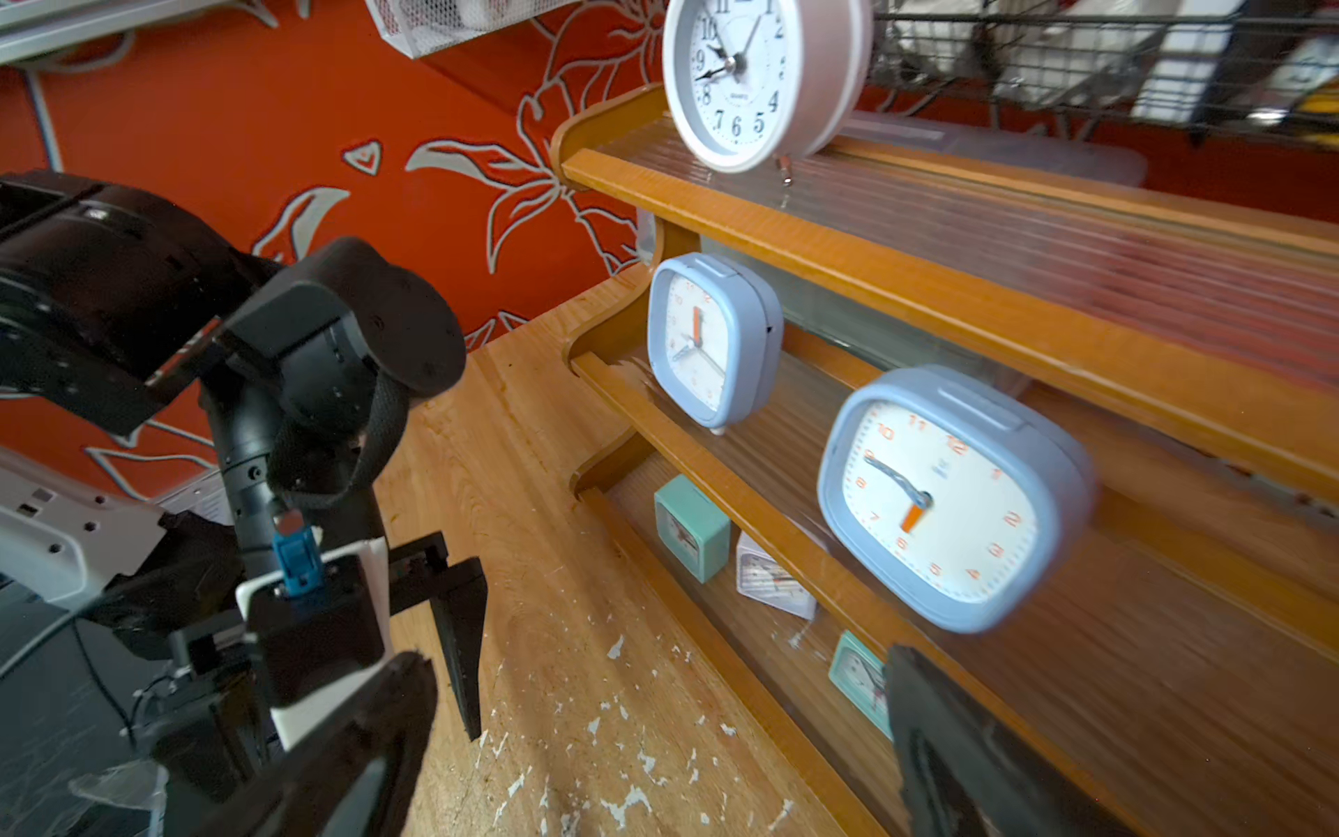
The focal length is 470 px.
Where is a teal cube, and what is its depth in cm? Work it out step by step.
Position in the image: (692, 536)
Edges: (659, 489), (727, 564)
Size in the image = √((727 − 659)² + (564 − 489)²) = 101 px
Actual size ≈ 8.0 cm
Depth = focal length × actual size ÷ size in the image = 470 × 8.0 ÷ 101 = 37.2 cm
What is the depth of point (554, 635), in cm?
40.3
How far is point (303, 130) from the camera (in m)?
0.52
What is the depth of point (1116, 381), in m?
0.12
